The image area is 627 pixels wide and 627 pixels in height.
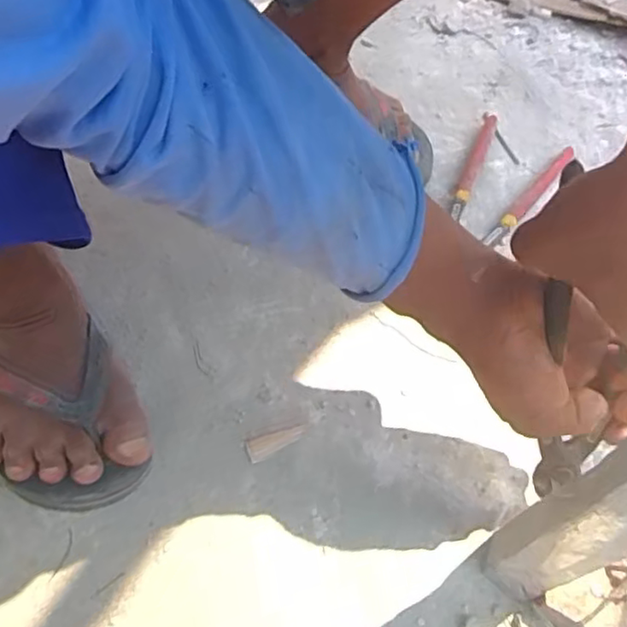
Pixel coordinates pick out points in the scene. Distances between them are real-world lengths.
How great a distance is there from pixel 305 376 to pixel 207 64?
28.2 centimetres

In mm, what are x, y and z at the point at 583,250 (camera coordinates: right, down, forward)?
(111, -26, 263)

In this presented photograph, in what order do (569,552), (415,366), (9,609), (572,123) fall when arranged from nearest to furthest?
(569,552)
(9,609)
(415,366)
(572,123)

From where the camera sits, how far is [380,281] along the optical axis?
31.4cm

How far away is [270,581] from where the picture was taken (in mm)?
407

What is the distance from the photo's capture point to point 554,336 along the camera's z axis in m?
0.34

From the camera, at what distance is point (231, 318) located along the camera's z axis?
512 mm

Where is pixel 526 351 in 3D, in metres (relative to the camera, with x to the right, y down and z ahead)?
(0.113, 0.020, 0.338)

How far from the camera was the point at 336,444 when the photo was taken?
45.9 centimetres

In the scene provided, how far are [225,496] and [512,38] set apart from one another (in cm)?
60.3

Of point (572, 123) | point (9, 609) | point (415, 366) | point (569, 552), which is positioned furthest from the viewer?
point (572, 123)

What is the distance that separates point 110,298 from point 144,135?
303 mm

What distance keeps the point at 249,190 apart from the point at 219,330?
0.26 metres

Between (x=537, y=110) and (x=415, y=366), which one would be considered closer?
(x=415, y=366)

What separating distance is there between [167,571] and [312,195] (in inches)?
10.51

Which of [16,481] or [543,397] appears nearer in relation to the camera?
[543,397]

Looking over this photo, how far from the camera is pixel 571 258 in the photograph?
0.27 m

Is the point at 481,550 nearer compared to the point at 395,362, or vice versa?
the point at 481,550

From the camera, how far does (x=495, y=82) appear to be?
69.1cm

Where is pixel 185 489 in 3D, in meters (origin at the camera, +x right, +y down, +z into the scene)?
(-0.088, 0.121, 0.436)

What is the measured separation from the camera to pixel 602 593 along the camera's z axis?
1.247 feet

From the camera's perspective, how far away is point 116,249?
0.54 meters
